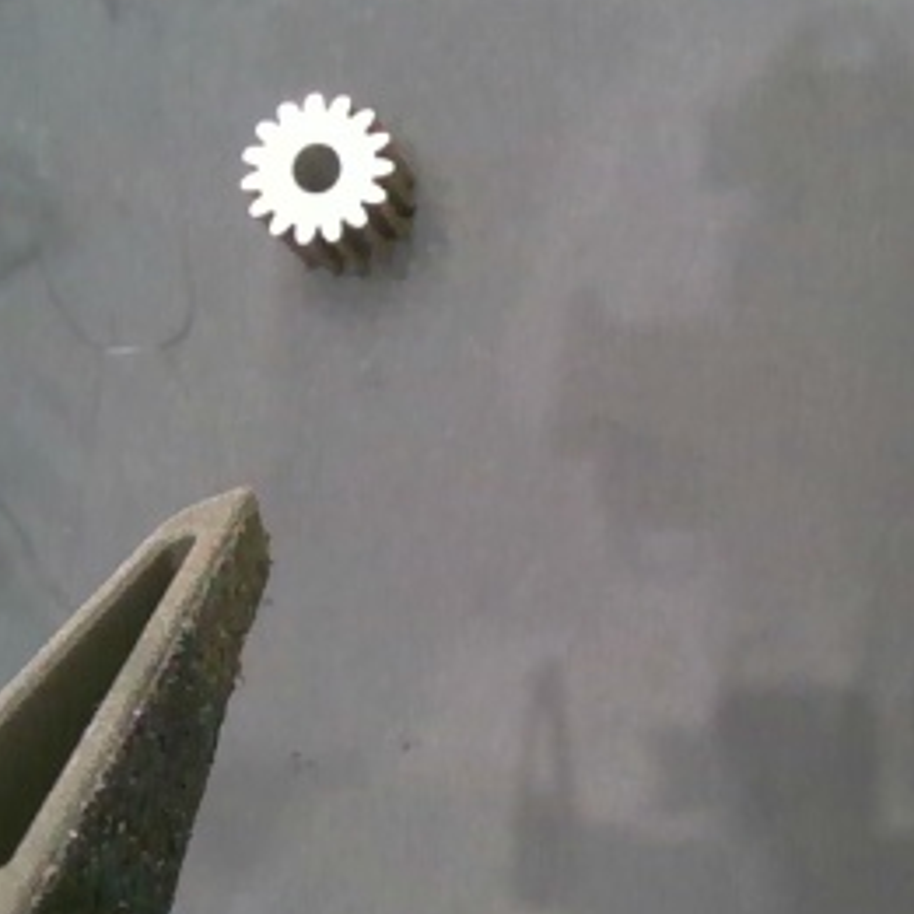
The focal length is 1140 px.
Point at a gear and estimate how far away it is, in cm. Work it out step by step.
Pixel: (327, 183)
Opposite edges: (270, 234), (382, 134)
Size in pixels = sqrt((382 - 270)^2 + (234 - 134)^2) = 150 px
Physical size ≈ 4.1 cm
Depth = focal length * physical size / size in pixels = 1140 * 4.1 / 150 = 31.2 cm
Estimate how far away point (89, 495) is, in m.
0.336
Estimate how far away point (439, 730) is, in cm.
31.9
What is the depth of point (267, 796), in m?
0.323
